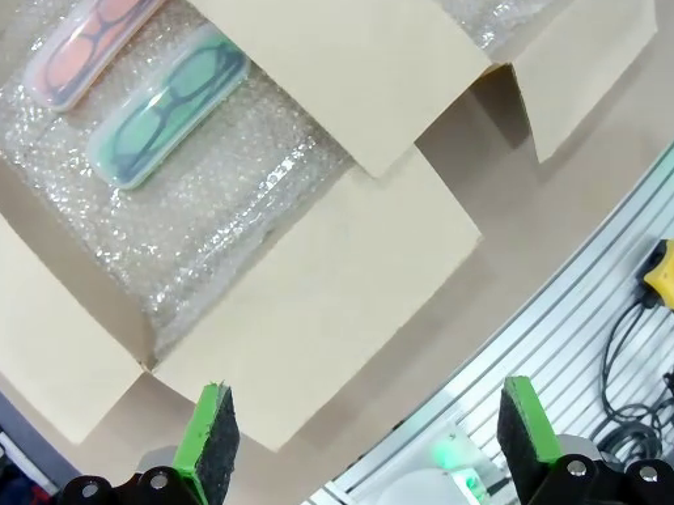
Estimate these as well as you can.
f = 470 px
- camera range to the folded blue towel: Not in view.
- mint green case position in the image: [169, 110]
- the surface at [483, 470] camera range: 59.9 centimetres.
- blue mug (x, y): Can't see any blue mug.
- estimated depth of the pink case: 32.2 centimetres.
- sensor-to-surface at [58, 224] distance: 39.2 centimetres.
